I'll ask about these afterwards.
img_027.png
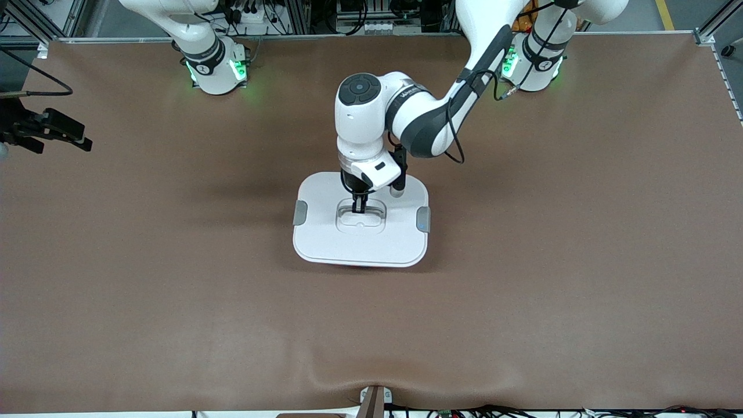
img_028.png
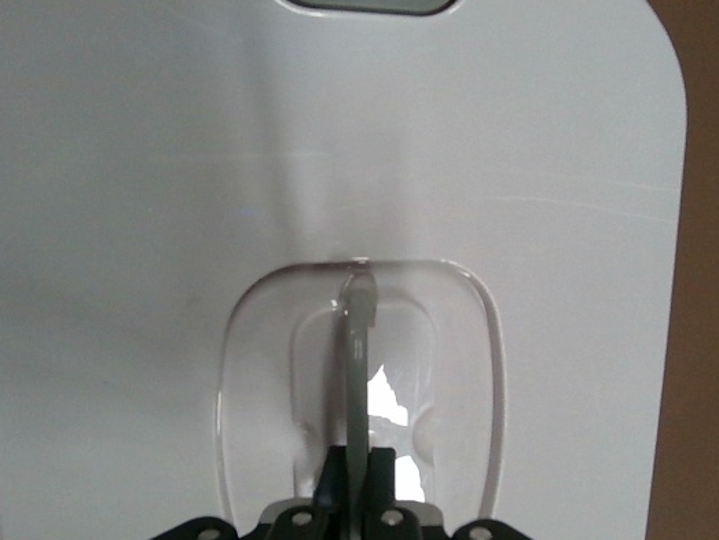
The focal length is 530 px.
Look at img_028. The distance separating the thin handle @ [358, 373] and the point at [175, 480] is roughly 7.2 centimetres.
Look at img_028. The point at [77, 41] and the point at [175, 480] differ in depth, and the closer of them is the point at [77, 41].
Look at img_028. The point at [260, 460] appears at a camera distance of 17.5 centimetres.
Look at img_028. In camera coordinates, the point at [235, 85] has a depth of 15.6 centimetres.
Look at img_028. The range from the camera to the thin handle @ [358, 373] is 15.9 centimetres.
